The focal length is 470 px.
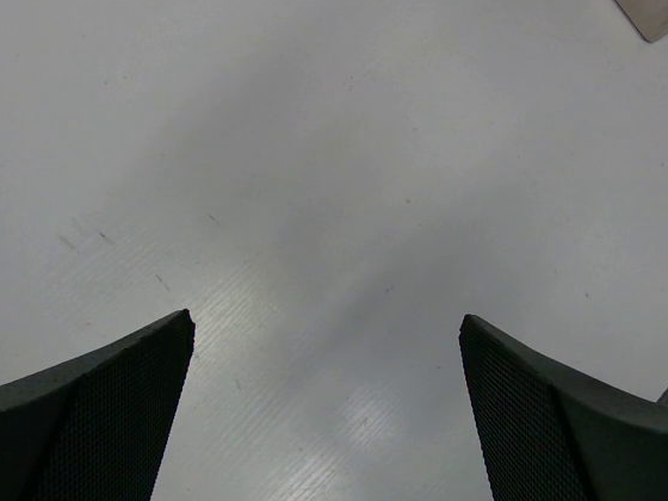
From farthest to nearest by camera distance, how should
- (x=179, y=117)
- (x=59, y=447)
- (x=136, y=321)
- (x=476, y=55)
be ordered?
1. (x=476, y=55)
2. (x=179, y=117)
3. (x=136, y=321)
4. (x=59, y=447)

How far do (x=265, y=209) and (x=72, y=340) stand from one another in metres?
0.18

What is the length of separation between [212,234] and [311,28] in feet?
0.65

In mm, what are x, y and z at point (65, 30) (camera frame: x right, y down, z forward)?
(-221, -181, 391)

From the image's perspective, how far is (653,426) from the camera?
0.206 feet

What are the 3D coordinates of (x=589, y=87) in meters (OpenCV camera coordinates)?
(0.237, -0.151, 0.430)

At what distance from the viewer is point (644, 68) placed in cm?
43.7

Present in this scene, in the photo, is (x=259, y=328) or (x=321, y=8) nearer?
(x=259, y=328)

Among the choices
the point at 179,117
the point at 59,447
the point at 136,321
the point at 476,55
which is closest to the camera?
the point at 59,447

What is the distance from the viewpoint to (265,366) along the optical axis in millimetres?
371

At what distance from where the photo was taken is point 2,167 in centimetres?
37.3

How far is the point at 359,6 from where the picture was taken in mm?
418

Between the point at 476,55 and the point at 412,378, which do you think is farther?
the point at 476,55

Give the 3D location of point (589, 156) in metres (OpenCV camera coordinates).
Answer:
(0.233, -0.085, 0.421)

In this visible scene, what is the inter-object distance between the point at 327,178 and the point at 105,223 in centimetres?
18.2

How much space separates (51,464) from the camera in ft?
0.26

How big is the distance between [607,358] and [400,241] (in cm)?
21.0

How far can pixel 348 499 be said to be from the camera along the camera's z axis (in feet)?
1.19

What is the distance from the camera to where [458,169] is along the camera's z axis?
407mm

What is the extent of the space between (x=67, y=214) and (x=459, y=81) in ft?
1.15

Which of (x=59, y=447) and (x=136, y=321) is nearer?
(x=59, y=447)

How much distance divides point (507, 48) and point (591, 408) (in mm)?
427

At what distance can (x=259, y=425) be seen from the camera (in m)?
0.36
